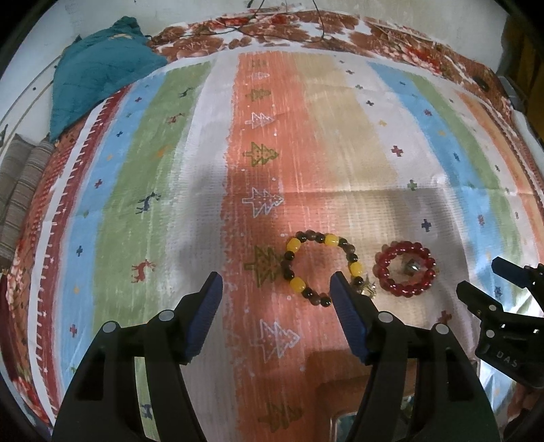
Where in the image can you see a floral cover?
(272,30)

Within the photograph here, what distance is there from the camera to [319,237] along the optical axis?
0.669 feet

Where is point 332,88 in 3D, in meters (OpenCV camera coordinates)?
(0.101, -0.244, 0.308)

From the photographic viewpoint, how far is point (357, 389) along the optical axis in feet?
0.463

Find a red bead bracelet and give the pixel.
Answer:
(380, 268)

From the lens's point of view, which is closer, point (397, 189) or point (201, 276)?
point (201, 276)

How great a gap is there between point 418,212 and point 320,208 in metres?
0.127

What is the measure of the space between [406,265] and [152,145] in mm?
376

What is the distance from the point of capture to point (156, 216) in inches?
8.41

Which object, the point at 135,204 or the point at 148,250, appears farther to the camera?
the point at 135,204

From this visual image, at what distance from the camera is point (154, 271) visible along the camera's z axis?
0.189 meters

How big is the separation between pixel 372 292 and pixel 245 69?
0.442 m

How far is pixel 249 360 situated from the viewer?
6.00 inches

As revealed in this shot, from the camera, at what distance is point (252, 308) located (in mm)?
174

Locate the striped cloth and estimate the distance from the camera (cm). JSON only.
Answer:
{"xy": [323, 135], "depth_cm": 26.0}

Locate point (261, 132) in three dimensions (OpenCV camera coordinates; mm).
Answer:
(-18, -123, 261)

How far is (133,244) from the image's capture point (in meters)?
0.201

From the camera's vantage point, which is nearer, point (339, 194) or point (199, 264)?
point (199, 264)

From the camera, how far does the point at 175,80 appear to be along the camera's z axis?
13.52 inches

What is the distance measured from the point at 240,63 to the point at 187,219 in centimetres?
37.4
